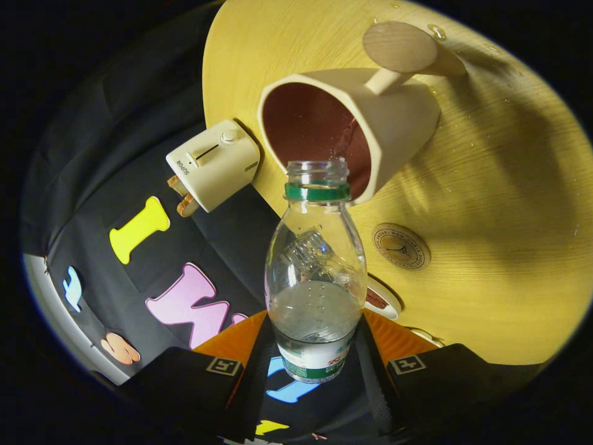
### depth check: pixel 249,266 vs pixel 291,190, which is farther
pixel 249,266

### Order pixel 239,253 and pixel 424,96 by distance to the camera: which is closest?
pixel 424,96

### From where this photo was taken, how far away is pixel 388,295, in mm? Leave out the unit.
340

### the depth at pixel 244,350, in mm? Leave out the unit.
83

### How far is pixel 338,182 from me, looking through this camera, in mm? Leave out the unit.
89

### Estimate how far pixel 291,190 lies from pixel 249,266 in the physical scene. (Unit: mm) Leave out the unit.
567

